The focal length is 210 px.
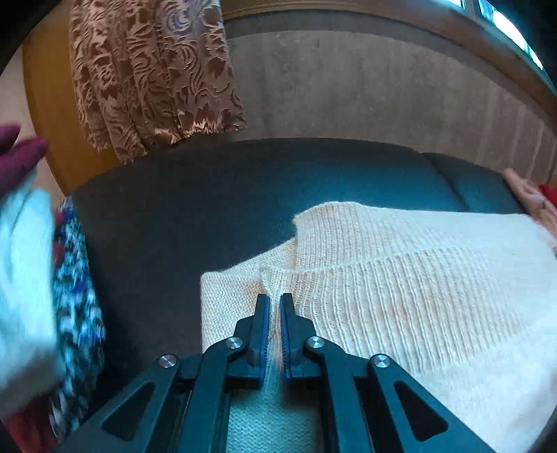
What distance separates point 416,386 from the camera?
0.165 ft

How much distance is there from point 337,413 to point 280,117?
0.569 m

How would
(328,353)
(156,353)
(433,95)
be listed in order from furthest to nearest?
(433,95) → (156,353) → (328,353)

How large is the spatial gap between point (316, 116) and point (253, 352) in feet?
1.806

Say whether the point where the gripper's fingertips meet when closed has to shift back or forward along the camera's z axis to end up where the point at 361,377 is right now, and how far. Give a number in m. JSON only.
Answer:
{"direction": "back", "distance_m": 0.065}

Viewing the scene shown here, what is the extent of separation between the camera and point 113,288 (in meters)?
0.180

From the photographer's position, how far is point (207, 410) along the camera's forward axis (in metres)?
0.045

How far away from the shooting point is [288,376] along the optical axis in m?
0.068

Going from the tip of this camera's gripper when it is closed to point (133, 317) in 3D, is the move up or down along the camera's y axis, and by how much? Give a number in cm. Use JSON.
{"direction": "down", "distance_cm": 3.9}

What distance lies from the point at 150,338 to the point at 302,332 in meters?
0.136

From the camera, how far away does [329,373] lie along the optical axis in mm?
62

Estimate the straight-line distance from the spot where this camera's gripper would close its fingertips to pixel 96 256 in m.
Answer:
0.255

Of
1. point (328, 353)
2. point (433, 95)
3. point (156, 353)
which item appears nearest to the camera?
point (328, 353)

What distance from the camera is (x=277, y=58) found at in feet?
1.194

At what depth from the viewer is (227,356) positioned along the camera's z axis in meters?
0.072

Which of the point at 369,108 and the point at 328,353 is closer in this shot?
the point at 328,353

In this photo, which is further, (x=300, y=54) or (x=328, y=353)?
(x=300, y=54)

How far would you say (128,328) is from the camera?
0.491 ft

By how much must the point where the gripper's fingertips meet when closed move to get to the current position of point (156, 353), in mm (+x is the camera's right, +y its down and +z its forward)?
(-97, 58, 5)

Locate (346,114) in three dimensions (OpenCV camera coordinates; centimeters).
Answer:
(18.3, -32.0, 46.7)

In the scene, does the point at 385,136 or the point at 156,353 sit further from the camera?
the point at 385,136

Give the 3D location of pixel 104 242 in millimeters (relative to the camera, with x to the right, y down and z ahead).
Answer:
(-242, 5, 233)

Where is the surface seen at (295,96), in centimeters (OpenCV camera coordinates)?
(4.7, -34.9, 44.0)

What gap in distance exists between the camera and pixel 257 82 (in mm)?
410

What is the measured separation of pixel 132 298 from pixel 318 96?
547mm

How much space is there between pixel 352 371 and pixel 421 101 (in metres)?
0.629

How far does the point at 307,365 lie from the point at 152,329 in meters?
0.144
